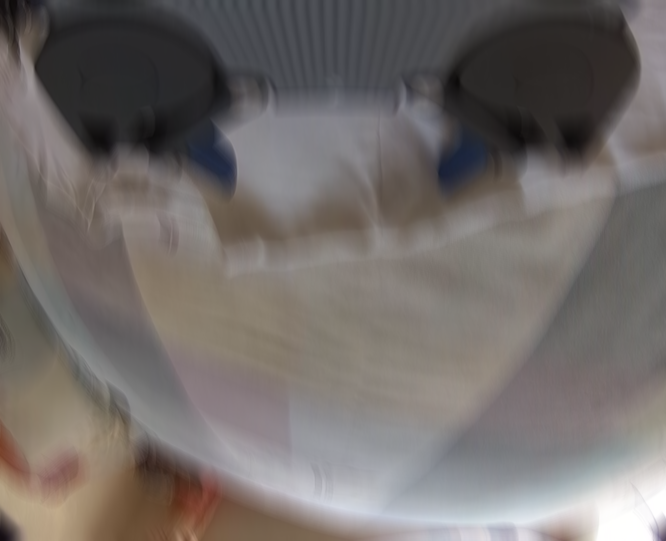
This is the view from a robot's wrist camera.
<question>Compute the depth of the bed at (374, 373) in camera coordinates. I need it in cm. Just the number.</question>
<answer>23.9</answer>
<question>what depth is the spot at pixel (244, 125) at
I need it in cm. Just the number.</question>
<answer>15.7</answer>
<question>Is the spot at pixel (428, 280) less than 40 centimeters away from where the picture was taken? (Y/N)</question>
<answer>Y</answer>
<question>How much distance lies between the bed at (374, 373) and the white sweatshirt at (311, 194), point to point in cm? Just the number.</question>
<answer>15.2</answer>
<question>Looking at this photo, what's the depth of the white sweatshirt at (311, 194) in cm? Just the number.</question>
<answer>17.1</answer>
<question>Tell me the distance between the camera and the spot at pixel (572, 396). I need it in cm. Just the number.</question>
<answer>19.8</answer>
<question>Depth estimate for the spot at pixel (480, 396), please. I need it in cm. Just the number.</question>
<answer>22.3</answer>
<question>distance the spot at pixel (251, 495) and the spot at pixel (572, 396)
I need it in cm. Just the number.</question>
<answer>216.2</answer>
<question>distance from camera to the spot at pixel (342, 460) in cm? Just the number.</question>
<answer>36.7</answer>
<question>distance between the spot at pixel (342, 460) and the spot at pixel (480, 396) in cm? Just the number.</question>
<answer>24.6</answer>
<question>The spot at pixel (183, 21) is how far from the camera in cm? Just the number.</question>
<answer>3.6</answer>
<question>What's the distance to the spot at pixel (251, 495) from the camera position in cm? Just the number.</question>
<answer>158.6</answer>
